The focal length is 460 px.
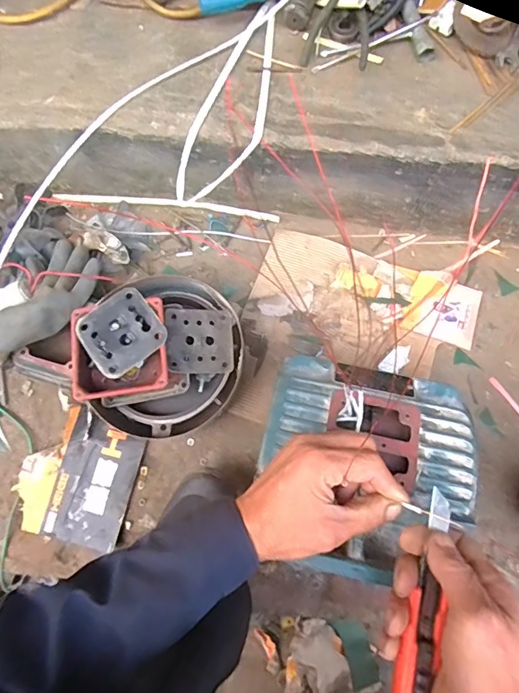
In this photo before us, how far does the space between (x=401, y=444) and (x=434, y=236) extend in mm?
383

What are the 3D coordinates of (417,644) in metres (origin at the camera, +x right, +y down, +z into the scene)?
(0.107, 0.198, 0.327)

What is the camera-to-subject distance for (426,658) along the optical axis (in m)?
0.324

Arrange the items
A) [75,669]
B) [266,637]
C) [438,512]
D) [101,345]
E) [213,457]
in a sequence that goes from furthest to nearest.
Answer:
[266,637]
[213,457]
[101,345]
[438,512]
[75,669]

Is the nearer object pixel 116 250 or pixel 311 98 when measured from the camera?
pixel 311 98

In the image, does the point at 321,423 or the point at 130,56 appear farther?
the point at 130,56

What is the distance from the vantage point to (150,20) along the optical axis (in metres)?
0.580

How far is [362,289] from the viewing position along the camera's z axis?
0.643 meters

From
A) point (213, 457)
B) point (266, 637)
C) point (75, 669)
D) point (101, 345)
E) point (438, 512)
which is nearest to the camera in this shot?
point (75, 669)

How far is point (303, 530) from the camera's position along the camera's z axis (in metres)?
0.351

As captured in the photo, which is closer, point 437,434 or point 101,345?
point 437,434

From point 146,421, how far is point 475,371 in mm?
440

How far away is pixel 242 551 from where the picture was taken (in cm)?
37.3

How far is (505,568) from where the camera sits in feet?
1.879

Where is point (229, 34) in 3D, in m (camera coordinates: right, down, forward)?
(-0.040, -0.419, 0.572)

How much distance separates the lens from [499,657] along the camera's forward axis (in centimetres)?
27.1

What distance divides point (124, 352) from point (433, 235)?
18.65 inches

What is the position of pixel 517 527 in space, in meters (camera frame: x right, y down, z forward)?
(0.320, 0.221, 0.578)

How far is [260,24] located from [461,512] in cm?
61.9

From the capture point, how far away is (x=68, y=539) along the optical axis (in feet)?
2.027

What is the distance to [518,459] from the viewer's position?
1.947 feet

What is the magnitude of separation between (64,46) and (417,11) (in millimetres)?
466

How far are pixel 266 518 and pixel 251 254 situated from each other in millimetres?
417
